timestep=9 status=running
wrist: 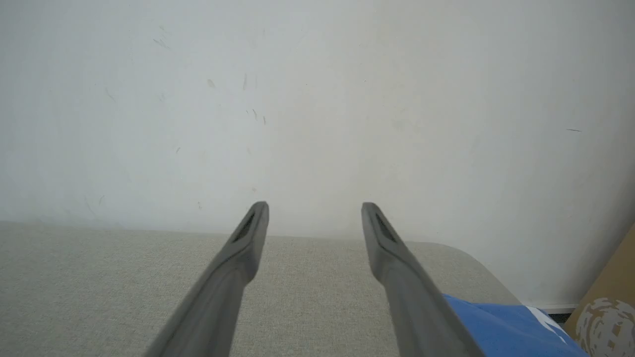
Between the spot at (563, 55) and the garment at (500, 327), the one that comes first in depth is the garment at (500, 327).
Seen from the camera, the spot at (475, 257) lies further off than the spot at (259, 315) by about 32.7 cm.
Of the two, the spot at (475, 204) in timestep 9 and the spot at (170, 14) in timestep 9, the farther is the spot at (475, 204) in timestep 9.
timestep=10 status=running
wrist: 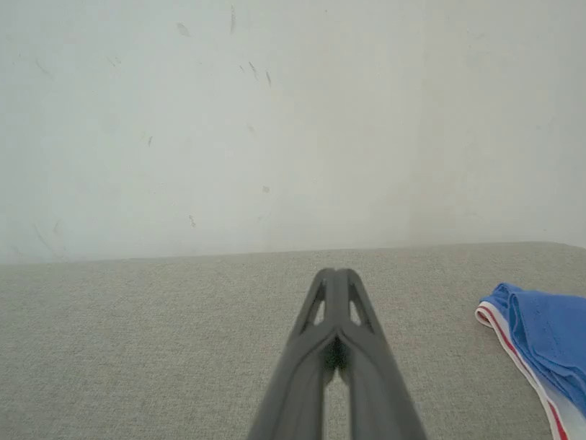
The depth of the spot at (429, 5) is 40.6 cm.
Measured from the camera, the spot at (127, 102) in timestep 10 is 50.9 cm away.
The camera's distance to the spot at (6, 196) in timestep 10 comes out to 60.3 cm.
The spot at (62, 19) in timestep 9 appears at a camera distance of 40.3 cm.
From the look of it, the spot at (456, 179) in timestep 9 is 52.1 cm from the camera.
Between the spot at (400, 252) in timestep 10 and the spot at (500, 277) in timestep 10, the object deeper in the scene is the spot at (400, 252) in timestep 10.
